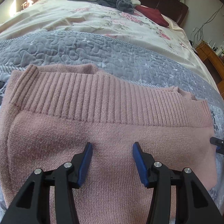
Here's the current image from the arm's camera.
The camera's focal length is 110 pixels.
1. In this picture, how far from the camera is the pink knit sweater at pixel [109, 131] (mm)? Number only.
129
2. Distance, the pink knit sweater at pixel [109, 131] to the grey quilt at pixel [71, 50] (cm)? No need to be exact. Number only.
20
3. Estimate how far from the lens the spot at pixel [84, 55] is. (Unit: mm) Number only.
207
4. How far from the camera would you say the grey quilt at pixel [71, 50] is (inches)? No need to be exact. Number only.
8
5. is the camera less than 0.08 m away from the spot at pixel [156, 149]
No
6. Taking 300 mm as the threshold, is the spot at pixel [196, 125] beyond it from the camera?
No
